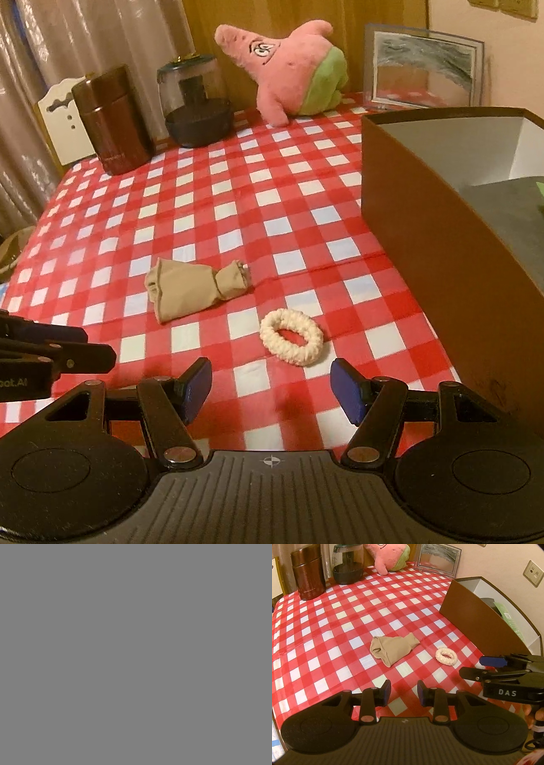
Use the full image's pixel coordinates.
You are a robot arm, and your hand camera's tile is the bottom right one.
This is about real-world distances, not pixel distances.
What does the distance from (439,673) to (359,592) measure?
0.35 meters

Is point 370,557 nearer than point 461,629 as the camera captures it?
No

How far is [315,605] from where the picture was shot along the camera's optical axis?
1.037 feet

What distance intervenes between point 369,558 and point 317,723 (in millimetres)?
624

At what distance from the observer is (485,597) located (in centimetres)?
37.7

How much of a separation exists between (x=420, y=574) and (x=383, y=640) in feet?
1.41

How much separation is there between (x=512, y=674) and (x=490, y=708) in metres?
0.09

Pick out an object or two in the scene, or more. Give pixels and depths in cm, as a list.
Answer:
- beige rolled sock (391,649): 25.8 cm
- checked tablecloth (340,615): 30.7 cm

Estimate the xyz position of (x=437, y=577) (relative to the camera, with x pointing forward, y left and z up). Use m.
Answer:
(0.520, -0.156, 0.357)

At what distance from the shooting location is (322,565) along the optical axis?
0.29m

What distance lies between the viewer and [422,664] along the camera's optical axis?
0.884 feet

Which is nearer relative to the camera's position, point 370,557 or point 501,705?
point 501,705

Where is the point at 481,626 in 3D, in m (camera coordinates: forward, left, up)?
(0.277, -0.195, 0.065)

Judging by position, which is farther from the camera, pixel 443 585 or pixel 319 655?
pixel 443 585

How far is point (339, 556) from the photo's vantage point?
0.969 ft

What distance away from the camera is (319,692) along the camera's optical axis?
19.6cm

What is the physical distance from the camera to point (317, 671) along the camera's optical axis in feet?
0.71

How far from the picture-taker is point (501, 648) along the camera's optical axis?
0.25 m
